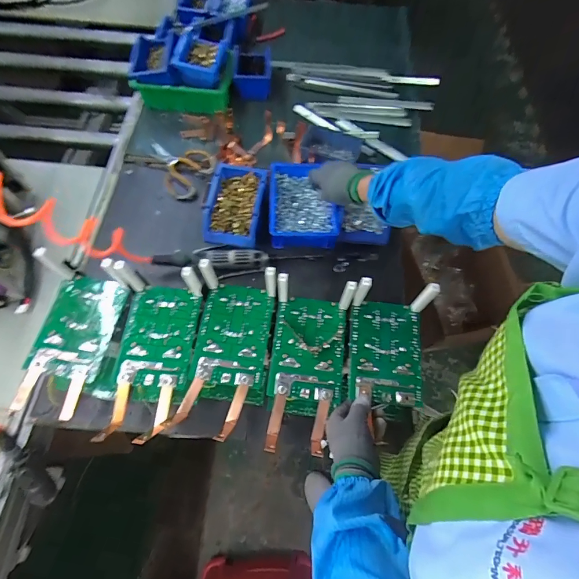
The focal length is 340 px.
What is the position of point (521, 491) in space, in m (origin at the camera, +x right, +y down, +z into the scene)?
(0.132, 0.116, 0.197)

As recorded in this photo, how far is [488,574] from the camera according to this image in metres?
0.178

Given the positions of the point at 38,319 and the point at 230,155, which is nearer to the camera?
the point at 38,319

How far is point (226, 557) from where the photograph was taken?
109.5 cm

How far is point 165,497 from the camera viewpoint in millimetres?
1129

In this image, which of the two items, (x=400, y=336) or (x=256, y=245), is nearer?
(x=400, y=336)

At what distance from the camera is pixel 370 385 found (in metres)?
0.525

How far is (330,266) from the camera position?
762mm

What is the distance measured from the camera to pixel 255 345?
0.554 meters

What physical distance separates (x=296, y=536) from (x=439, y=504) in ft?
3.717

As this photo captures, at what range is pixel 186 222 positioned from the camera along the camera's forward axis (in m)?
0.767

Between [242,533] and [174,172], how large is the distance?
113.8 cm

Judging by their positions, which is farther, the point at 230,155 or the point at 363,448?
the point at 230,155

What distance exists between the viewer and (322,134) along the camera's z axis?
84.9cm

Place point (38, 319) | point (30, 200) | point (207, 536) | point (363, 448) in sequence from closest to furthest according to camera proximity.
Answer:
point (363, 448) < point (38, 319) < point (30, 200) < point (207, 536)

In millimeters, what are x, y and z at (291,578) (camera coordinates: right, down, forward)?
(6, 824, 982)

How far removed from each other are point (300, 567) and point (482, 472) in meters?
1.083

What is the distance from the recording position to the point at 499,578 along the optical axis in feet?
0.566

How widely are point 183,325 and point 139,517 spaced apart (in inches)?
35.64

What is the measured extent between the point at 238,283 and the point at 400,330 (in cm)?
34.9

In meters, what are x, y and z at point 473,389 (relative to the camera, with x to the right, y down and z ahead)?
(0.153, 0.083, 0.286)

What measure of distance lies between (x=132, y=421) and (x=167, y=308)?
0.764 ft

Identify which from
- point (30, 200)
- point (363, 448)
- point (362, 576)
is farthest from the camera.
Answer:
point (30, 200)
